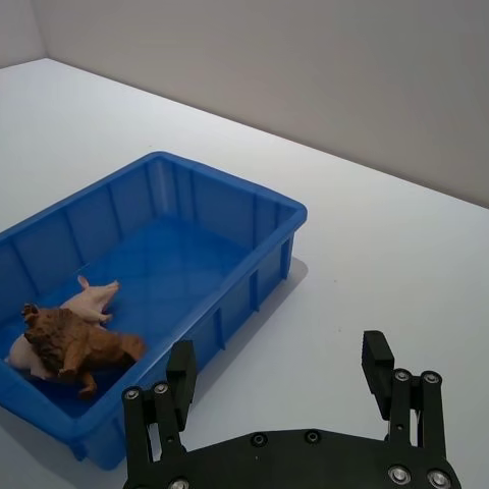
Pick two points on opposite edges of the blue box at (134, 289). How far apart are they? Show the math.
Actual size ≈ 17.8 cm
Edges: (46, 210), (210, 358)
Size in pixels = √((210 − 46)² + (358 − 210)²) = 221 px
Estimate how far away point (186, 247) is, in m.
0.402
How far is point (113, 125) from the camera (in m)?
0.608
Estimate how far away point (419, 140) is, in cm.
49.6
